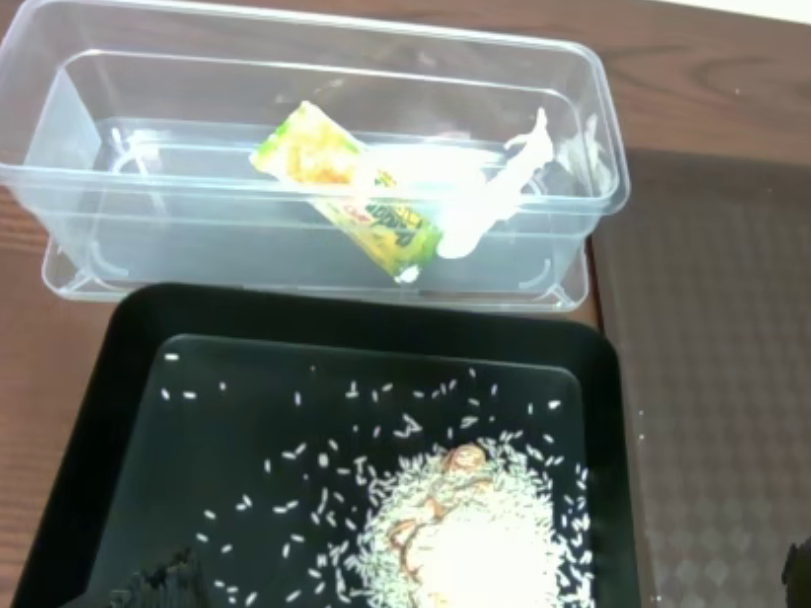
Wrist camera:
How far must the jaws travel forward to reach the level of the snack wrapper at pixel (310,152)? 14.0 inches or so.
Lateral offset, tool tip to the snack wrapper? About 4.6 inches to the left.
